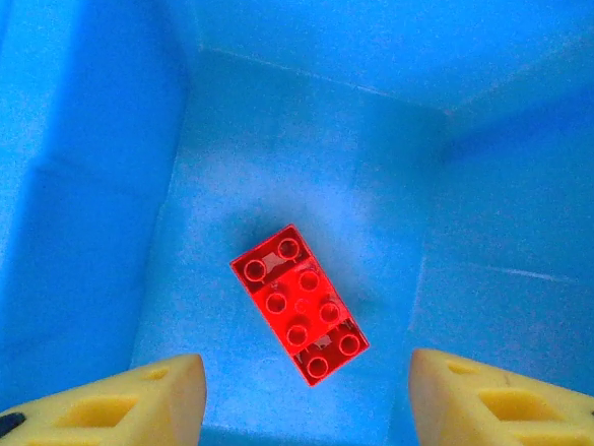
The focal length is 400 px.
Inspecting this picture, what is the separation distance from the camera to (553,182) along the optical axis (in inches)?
5.03

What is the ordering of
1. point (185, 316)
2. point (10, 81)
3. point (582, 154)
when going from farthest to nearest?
1. point (185, 316)
2. point (582, 154)
3. point (10, 81)

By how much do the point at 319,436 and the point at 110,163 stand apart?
0.155 metres

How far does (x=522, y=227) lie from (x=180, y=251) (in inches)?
5.45

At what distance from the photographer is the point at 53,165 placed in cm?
7.7

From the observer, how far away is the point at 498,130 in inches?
6.29

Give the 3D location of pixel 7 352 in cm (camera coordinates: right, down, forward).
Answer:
(-5.4, 2.4, 7.5)

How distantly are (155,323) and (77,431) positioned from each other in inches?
4.75

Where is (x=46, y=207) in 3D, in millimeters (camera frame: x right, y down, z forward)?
(-49, -3, 78)

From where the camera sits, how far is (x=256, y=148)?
18.4 cm

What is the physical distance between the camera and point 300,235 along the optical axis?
0.168m

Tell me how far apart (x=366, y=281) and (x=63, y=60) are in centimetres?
15.2

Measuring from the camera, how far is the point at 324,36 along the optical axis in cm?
14.9

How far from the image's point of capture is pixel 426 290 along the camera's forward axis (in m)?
0.188

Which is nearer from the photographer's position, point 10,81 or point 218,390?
point 10,81

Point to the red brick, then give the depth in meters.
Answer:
(301, 319), 0.167 meters

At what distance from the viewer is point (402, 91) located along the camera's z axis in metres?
0.186

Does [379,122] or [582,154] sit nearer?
[582,154]
